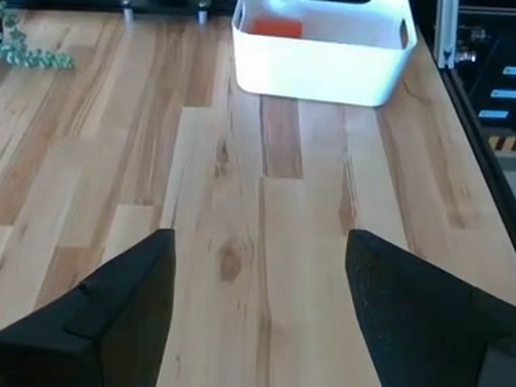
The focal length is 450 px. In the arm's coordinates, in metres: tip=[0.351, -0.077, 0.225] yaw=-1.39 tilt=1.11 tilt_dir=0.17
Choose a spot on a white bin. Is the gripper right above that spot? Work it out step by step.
White bin: at (340, 65)
Where the gripper would land: below the picture
Error right in the picture: about 0.110 m
Error up in the picture: about 0.350 m
Picture right, in the arm's axes = (cos(yaw), sin(yaw)) = (cos(-1.39), sin(-1.39)) = (0.180, -0.984)
Picture up, in the arm's axes = (-sin(yaw), cos(yaw)) = (0.984, 0.180)
Move = error right * picture right + error up * picture up = 0.110 * (0.180, -0.984) + 0.350 * (0.984, 0.180) = (0.364, -0.045) m
New position = tip + move = (0.351, -0.077) + (0.364, -0.045) = (0.715, -0.122) m
Distance to move = sqrt(0.364^2 + (-0.045)^2) = 0.367 m
Lined up (within 0.02 m)? 0.367 >= 0.02, so no
